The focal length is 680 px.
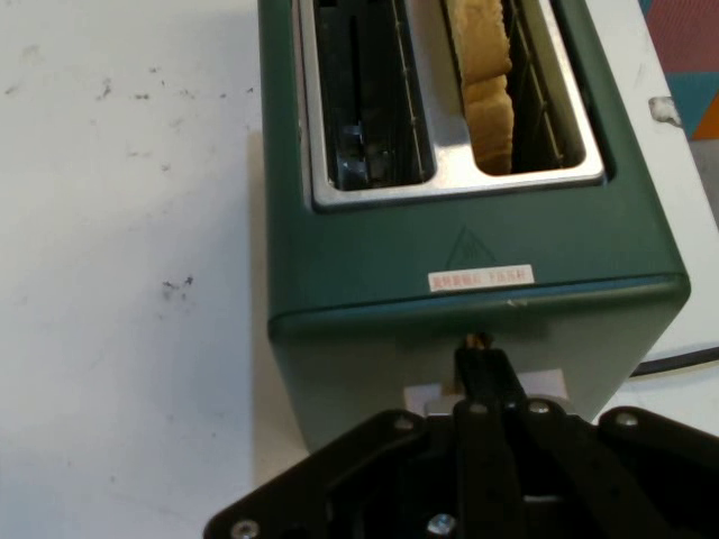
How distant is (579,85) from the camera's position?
240 millimetres

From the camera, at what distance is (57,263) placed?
40.2 centimetres

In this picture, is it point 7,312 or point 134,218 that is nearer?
point 7,312

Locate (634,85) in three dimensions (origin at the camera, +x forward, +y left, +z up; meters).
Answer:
(0.445, -0.178, 0.119)

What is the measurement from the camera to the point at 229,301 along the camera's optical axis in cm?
38.4

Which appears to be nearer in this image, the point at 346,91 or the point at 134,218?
the point at 346,91

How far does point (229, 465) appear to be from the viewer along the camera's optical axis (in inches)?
13.35

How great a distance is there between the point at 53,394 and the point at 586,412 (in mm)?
268

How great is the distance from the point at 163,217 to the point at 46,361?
10.5cm

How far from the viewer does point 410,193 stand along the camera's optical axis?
0.215m

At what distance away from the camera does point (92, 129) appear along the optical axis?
0.450 metres

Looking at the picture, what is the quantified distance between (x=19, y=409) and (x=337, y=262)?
0.793 ft

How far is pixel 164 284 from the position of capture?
15.40 inches

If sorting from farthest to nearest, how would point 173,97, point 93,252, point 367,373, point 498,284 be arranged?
1. point 173,97
2. point 93,252
3. point 367,373
4. point 498,284

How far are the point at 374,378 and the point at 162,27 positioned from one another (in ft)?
1.211

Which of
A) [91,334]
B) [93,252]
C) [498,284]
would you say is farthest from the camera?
[93,252]

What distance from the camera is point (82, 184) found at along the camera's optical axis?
42.9cm

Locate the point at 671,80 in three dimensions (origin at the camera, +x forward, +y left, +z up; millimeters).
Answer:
(995, -451, 274)

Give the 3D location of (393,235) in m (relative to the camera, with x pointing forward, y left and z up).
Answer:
(0.209, -0.010, 0.010)

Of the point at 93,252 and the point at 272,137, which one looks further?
the point at 93,252

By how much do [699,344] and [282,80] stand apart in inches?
10.12

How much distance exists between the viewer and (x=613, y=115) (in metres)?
0.230

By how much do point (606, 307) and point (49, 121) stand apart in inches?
15.45
